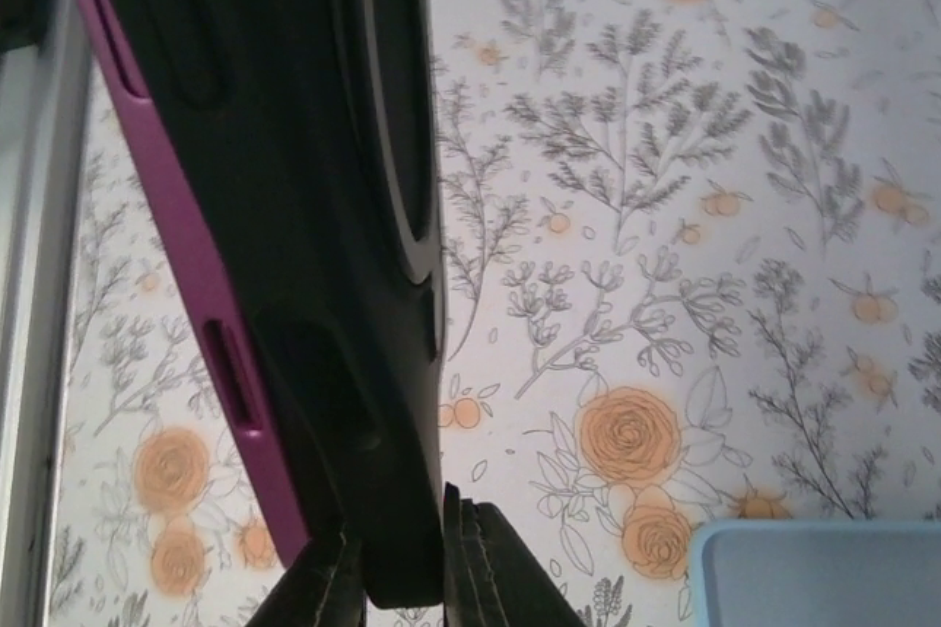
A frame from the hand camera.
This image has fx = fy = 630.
Suppose the picture is rotated 270 degrees clockwise. Is the patterned table cover located at (728, 131) then in the top or bottom half? Answer in JSON.
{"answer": "top"}
Would the phone case located at (282, 53) get closer to the centre if the camera's view shifted left? Answer in JSON.
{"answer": "yes"}
